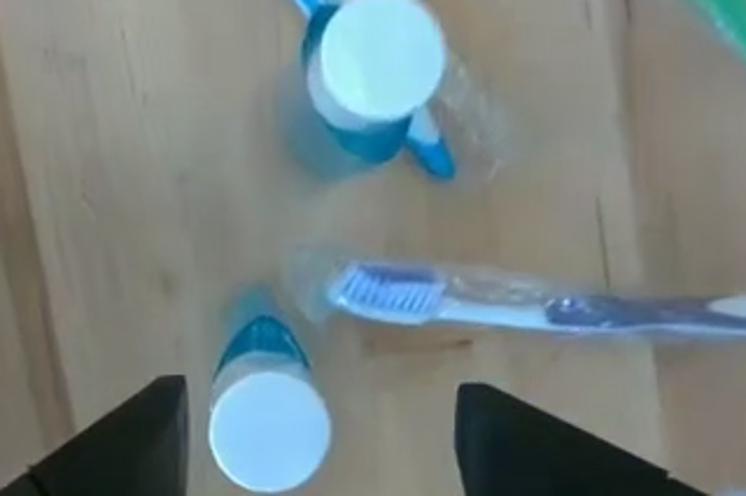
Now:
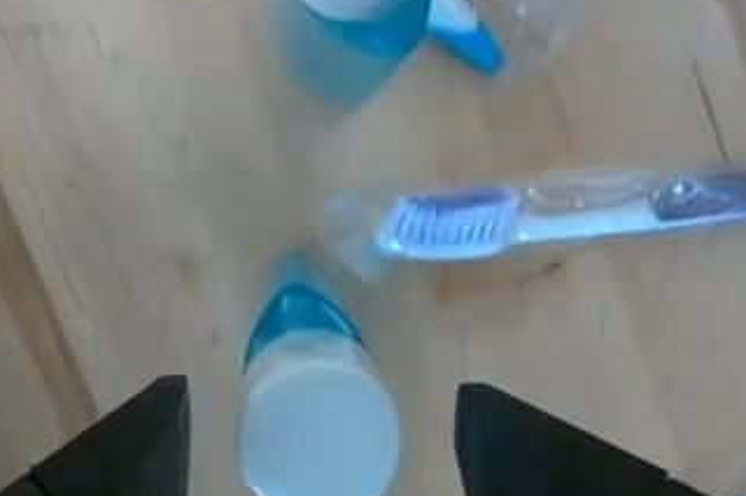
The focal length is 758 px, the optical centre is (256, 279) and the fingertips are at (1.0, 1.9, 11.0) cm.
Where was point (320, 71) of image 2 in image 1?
[313, 152]
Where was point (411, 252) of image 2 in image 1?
[353, 309]
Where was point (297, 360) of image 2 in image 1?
[262, 372]
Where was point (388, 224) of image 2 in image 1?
[339, 282]
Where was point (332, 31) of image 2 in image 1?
[331, 133]
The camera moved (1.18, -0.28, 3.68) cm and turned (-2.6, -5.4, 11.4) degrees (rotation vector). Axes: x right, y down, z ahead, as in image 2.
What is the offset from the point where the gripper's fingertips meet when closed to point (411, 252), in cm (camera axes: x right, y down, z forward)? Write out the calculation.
In image 1: (353, 309)
Lens distortion: small
With the camera's turn undone = (353, 309) rotated by (2.6, 5.4, -11.4) degrees = (427, 248)
Parallax in x = 427 - 411 = 16 px
Pixels from centre = 427 - 256 = 171 px
Depth = (focal length · move right - pixels from centre · move ahead) / parallax = (758 · 1.18 - 171 · 3.68) / 16 = (894.44 - 629.28) / 16 = 265.16 / 16 = 16.6 cm
Right of the camera = (x - centre x) · depth / focal length = (411 - 256) · 16.6 / 758 = 3.4 cm
Down from the camera = (y - centre y) · depth / focal length = (252 - 279) · 16.6 / 758 = -0.6 cm
Offset = (right, down, depth) - fingertips = (3.4, -0.6, 16.6) - (1.0, 1.9, 11.0) = (2.4, -2.5, 5.6) cm
Between the fingers? no
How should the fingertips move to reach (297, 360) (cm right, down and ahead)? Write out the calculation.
In image 1: (262, 372)
Lens distortion: small
With the camera's turn undone = (262, 372) rotated by (2.6, 5.4, -11.4) degrees = (348, 328)
Parallax in x = 348 - 297 = 51 px
Pixels from centre = 348 - 256 = 92 px
Depth = (focal length · move right - pixels from centre · move ahead) / parallax = (758 · 1.18 - 92 · 3.68) / 51 = (894.44 - 338.56) / 51 = 555.88 / 51 = 10.9 cm
Right of the camera = (x - centre x) · depth / focal length = (297 - 256) · 10.9 / 758 = 0.6 cm
Down from the camera = (y - centre y) · depth / focal length = (360 - 279) · 10.9 / 758 = 1.2 cm
Offset = (right, down, depth) - fingertips = (0.6, 1.2, 10.9) - (1.0, 1.9, 11.0) = (-0.4, -0.7, -0.1) cm
Between the fingers? yes
